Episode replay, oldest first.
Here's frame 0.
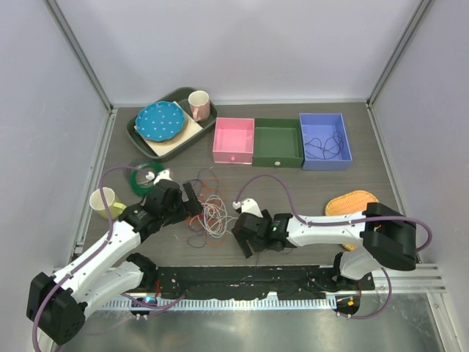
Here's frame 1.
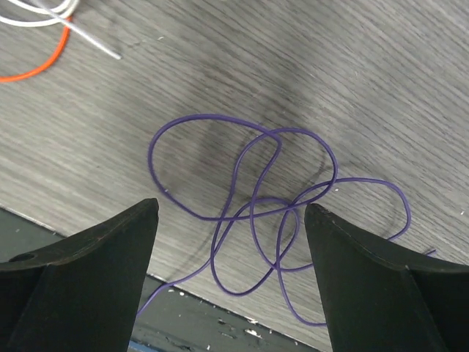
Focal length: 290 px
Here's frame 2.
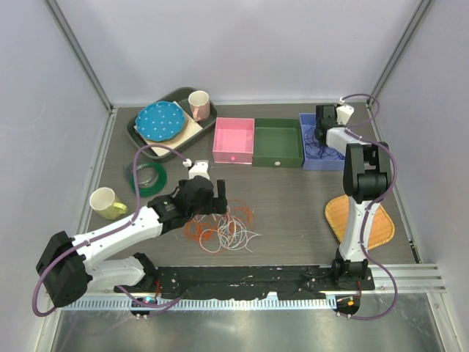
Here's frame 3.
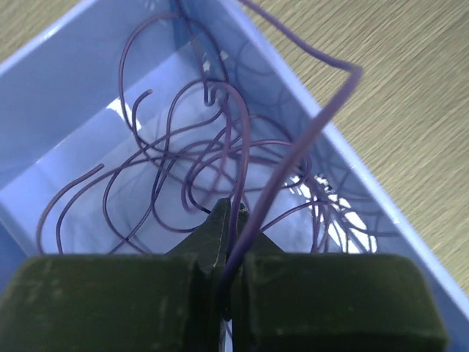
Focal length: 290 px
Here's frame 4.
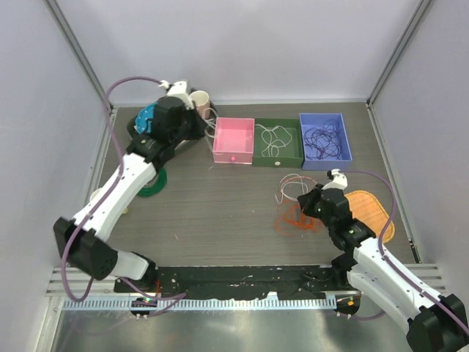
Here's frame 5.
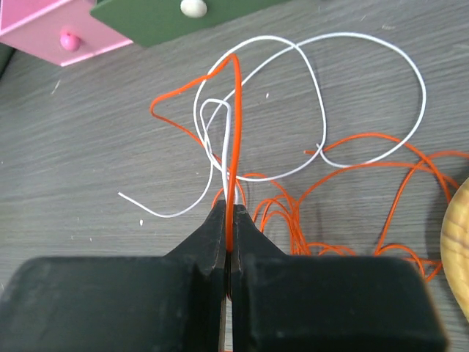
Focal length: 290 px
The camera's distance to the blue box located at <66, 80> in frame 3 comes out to 13 cm.
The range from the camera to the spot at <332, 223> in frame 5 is 20 cm.
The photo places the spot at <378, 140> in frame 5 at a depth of 19 cm.
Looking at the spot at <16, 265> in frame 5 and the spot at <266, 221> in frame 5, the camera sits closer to the spot at <266, 221> in frame 5.
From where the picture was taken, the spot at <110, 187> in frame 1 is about 15 cm away.
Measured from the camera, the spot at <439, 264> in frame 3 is 10 cm away.
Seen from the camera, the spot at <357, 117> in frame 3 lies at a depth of 17 cm.
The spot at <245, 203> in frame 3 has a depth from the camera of 17 cm.
